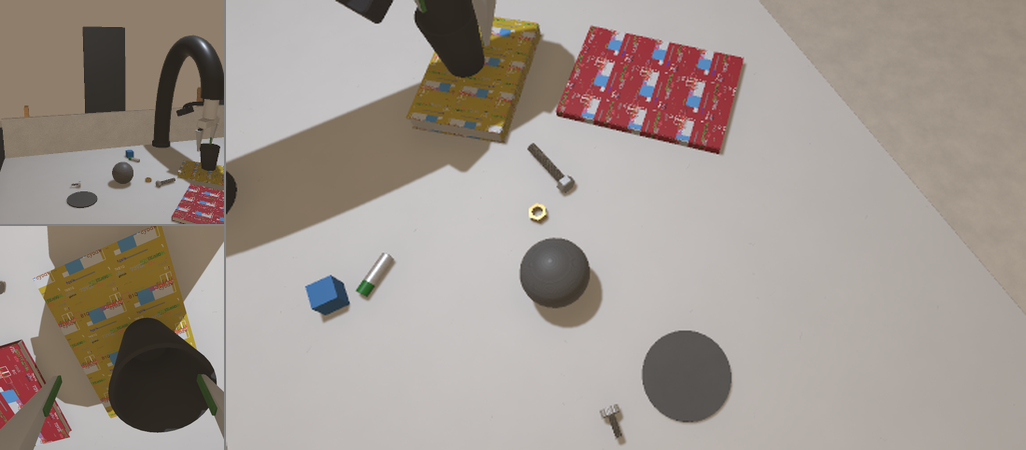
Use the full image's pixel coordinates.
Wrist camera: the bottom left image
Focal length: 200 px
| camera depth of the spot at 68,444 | 12 inches |
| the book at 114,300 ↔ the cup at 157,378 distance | 3 inches |
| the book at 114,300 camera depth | 8 inches |
